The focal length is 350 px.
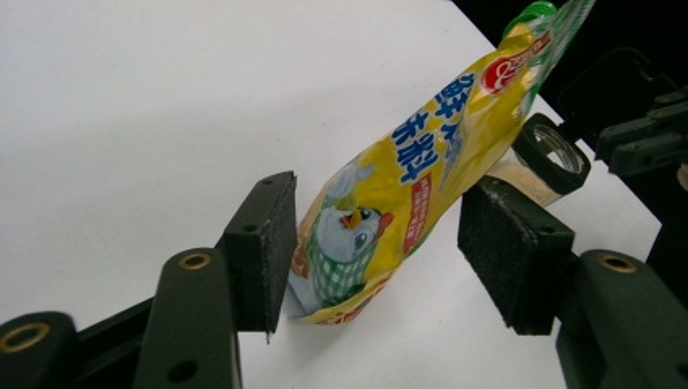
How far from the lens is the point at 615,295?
0.197 feet

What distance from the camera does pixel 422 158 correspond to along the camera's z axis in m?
0.159

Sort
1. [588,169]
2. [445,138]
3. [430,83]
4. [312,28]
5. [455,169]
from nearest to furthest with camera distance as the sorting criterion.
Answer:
[455,169]
[445,138]
[588,169]
[312,28]
[430,83]

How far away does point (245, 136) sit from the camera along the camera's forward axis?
0.899ft

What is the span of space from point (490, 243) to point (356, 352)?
0.163m

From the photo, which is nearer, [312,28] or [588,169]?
[588,169]

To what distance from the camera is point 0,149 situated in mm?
195

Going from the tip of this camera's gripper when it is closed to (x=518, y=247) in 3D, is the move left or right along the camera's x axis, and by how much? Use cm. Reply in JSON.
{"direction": "right", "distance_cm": 2.8}

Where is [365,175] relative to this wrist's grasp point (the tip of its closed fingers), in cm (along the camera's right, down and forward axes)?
(0.1, -1.2, 6.9)

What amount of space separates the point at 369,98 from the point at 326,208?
0.212m

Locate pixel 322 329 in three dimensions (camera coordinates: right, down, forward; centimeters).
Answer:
(-1.4, 8.5, 22.1)

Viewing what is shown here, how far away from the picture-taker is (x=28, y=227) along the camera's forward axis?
181mm

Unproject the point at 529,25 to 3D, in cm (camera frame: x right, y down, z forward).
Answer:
(8.5, -7.8, 16.1)

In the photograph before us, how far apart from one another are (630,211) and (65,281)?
0.644 metres

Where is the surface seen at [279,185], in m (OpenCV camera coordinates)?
(-0.018, -0.003, 0.099)

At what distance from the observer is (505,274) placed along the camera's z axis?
0.269 feet

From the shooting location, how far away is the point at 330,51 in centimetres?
38.5

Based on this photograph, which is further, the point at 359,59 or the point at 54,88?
the point at 359,59

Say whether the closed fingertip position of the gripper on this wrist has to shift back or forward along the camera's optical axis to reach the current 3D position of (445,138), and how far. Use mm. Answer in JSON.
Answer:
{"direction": "forward", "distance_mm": 43}

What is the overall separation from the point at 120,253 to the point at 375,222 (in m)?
0.142

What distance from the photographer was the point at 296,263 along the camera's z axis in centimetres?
20.6

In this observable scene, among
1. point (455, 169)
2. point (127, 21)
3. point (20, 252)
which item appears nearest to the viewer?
point (455, 169)

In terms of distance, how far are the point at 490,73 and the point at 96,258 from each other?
21.4cm

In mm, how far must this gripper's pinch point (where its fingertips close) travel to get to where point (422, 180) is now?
49

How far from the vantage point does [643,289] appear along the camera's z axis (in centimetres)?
6.1

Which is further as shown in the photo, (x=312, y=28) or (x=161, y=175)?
(x=312, y=28)

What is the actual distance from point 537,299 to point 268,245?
6.0cm
